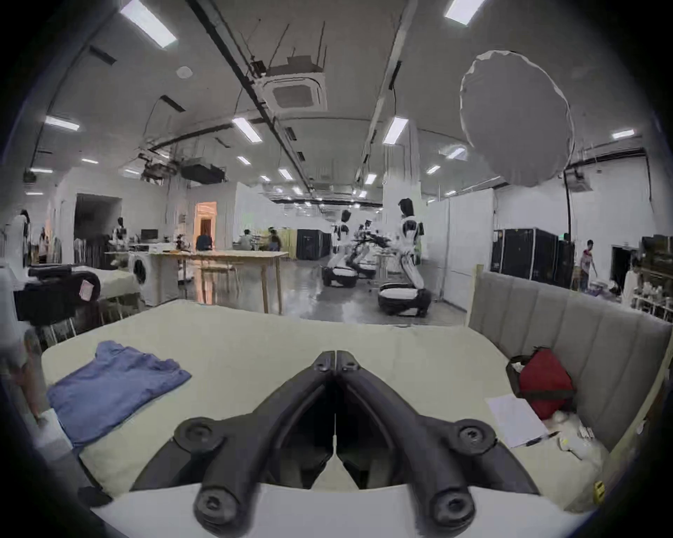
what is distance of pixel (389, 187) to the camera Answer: The distance between the lens and pixel (389, 187) is 570.6 centimeters.
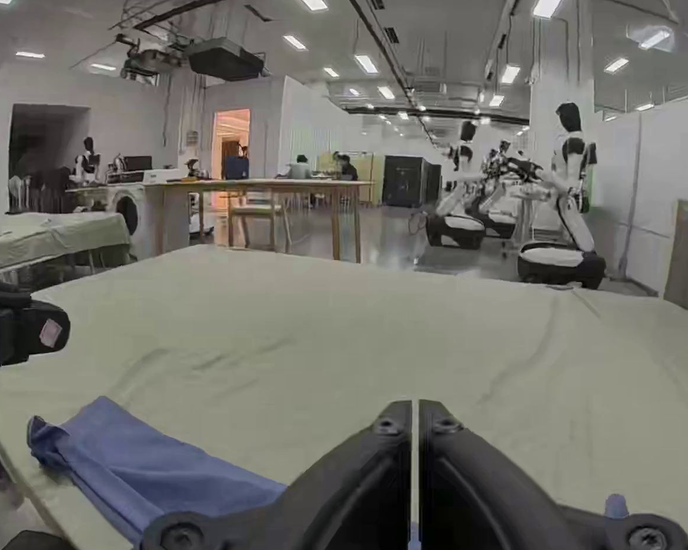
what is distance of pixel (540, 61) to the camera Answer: The distance between the lens and pixel (540, 61) is 444.4 centimeters.
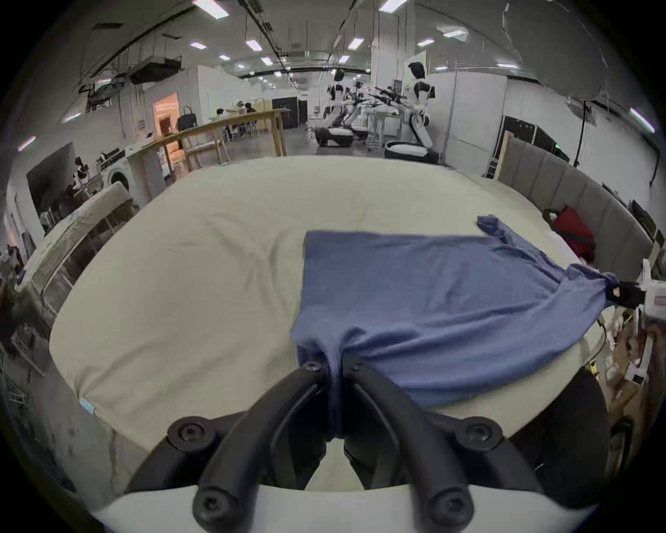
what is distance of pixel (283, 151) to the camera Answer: The distance between the lens and pixel (283, 151) is 202.9 centimeters.
